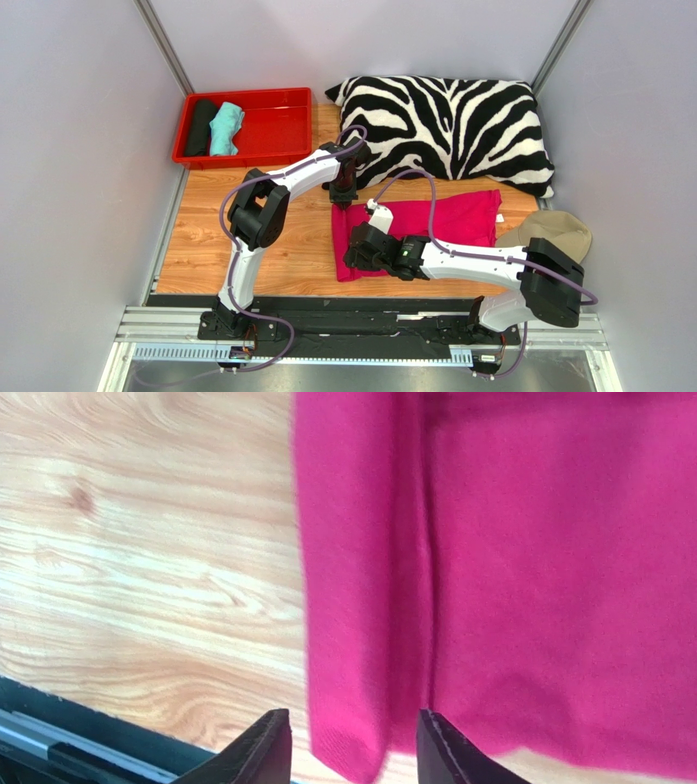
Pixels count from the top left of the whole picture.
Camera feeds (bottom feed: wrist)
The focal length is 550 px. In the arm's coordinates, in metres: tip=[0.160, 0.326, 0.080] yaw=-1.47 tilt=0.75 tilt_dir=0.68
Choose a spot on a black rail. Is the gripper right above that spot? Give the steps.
Black rail: at (135, 755)
Where the gripper would land: (430, 669)
Offset right in the picture ≈ -0.181 m
Offset up in the picture ≈ -0.076 m
Picture right, in the arm's axes = (cos(yaw), sin(yaw)) = (cos(-1.47), sin(-1.47)) = (0.101, -0.995)
Picture up, in the arm's axes = (-sin(yaw), cos(yaw)) = (0.995, 0.101)
Move = offset right × picture right + offset up × picture up = -0.181 × (0.101, -0.995) + (-0.076) × (0.995, 0.101) = (-0.094, 0.172) m
Goal = tip + move = (0.160, 0.326) + (-0.094, 0.172) = (0.066, 0.498) m
Length of the move = √((-0.094)² + 0.172²) = 0.196 m
Lined up (within 0.02 m)? 0.196 ≥ 0.02, so no
